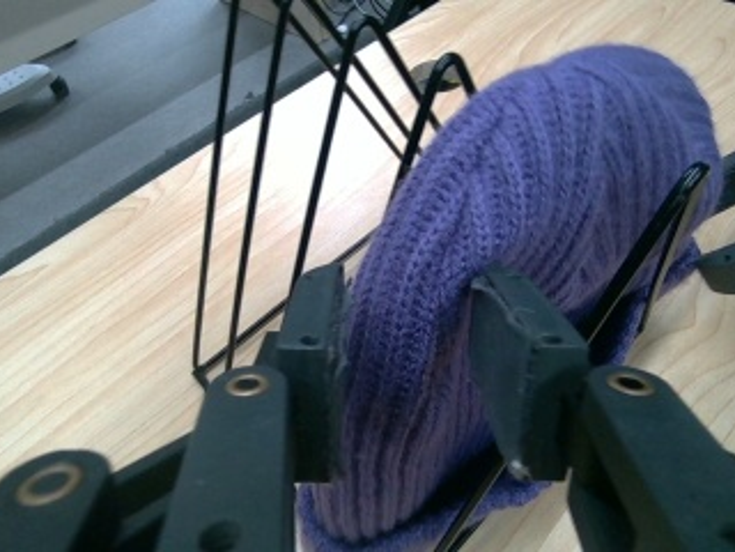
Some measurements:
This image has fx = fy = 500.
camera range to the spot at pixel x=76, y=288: 32.1 centimeters
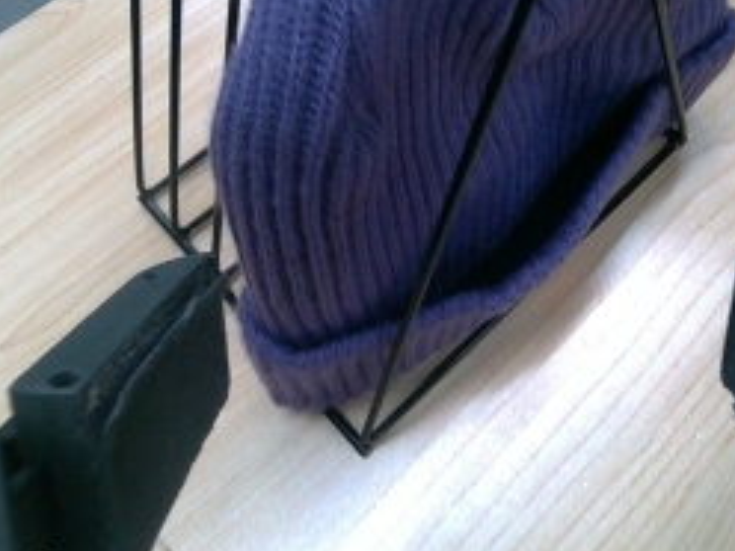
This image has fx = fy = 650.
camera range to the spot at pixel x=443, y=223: 15.7 centimeters
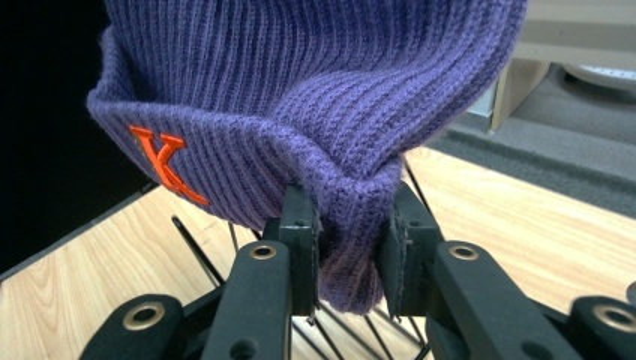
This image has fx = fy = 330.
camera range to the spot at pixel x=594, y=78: 137.2 centimeters
